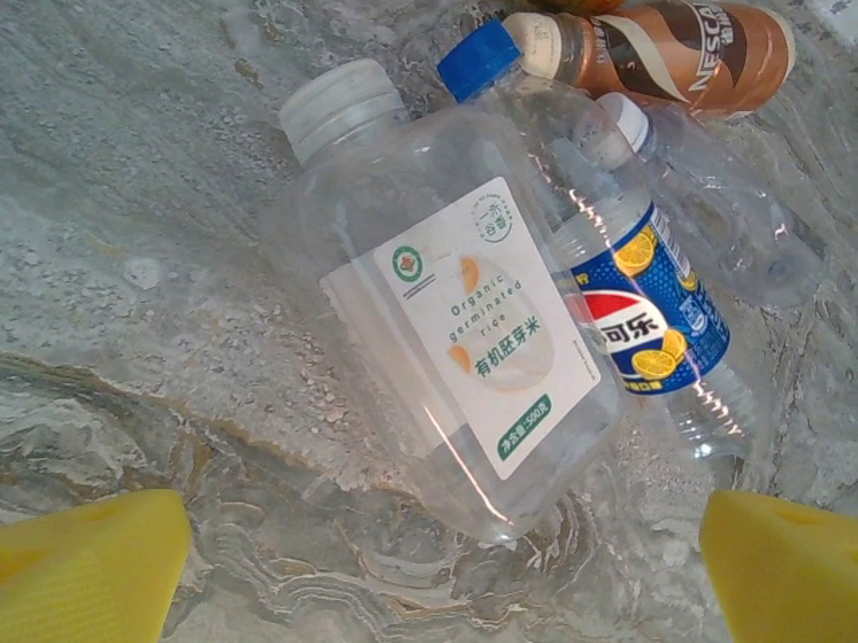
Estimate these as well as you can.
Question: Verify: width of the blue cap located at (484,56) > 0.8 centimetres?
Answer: yes

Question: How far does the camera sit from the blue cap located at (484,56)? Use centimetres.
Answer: The depth is 19.5 centimetres.

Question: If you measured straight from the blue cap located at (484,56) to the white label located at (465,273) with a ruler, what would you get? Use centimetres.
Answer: The distance is about 8.6 centimetres.

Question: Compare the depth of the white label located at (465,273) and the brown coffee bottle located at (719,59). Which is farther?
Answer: The brown coffee bottle sits farther back.

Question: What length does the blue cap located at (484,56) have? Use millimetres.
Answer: Around 30 millimetres, longest side.

